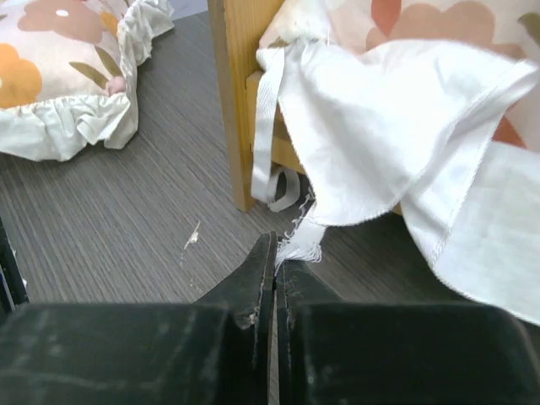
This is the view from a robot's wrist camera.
Relative to the camera, the point at [537, 62] sits at a depth of 6.5 inches.
When the point at [207, 108] and the point at [153, 256] are compared by distance to the camera, the closer is the point at [153, 256].
The vector from the point at [153, 256] to the point at [23, 81] has a length of 6.9 inches.
Judging by eye, the point at [62, 296] is 8.6 inches from the camera.
Out of the point at [23, 81] and the point at [534, 159], the one further from the camera is the point at [23, 81].
The scene depth at the point at [64, 195] is 10.8 inches.
